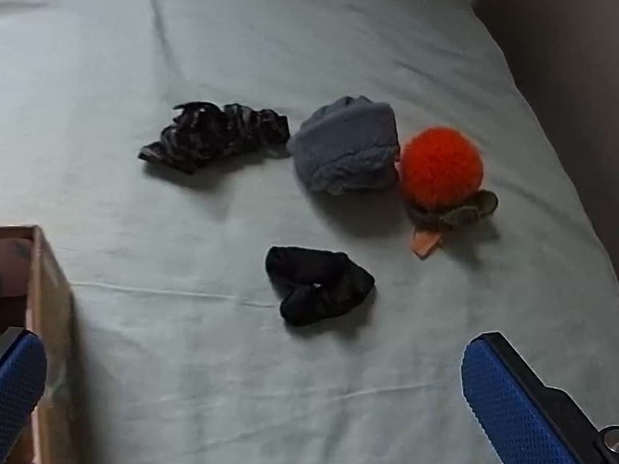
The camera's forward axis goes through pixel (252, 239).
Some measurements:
What translation vector, in cm, points from the camera to the orange pom-pom? Axes: x right, y down, z forward. Answer: (14.5, -1.9, 36.9)
Give the black scrunchie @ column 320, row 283's coordinates in the camera frame, in cm, with axes x right, y down, z forward. Answer: (4.5, 6.2, 34.1)
